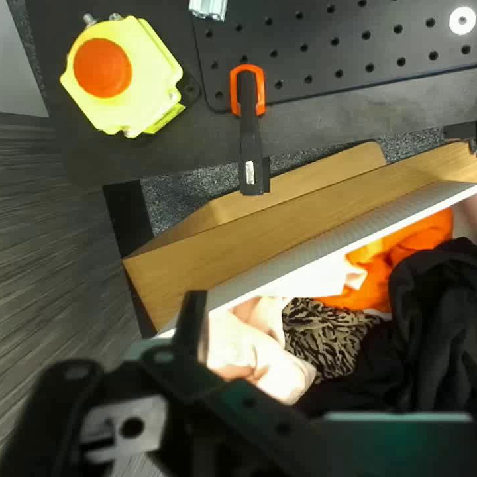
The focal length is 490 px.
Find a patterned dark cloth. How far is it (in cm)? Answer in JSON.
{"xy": [324, 330], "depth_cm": 54.9}
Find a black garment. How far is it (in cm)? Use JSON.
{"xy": [454, 285], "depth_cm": 47.9}
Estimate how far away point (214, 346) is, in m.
0.52
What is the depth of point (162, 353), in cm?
11.5
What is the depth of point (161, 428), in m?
0.12
